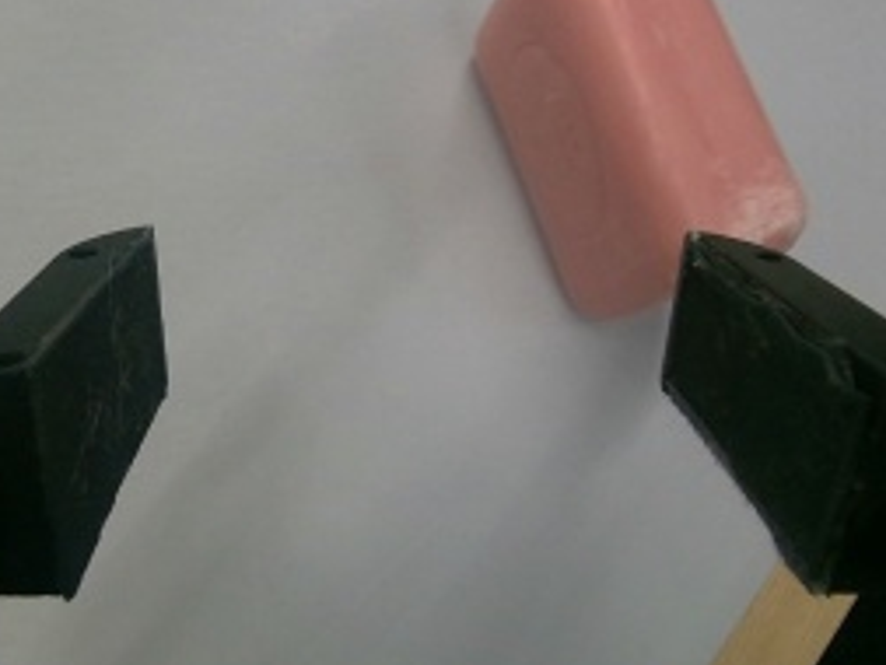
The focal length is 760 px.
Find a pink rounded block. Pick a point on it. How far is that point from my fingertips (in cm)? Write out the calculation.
Where the fingertips would meet: pixel (401, 265), depth ≈ 10.8 cm
Pink rounded block: pixel (642, 148), depth ≈ 13.8 cm
Forward = object depth - fingertip depth = 13.8 - 10.8 = 3.0 cm
Right of the fingertips ≈ 4.5 cm
Down from the fingertips ≈ -2.3 cm
Distance = √(forward² + right² + down²) = √(3.0² + 4.5² + (-2.3)²) = 5.9 cm
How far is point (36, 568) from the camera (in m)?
0.07
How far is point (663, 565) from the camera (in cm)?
17.4
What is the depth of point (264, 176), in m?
0.18
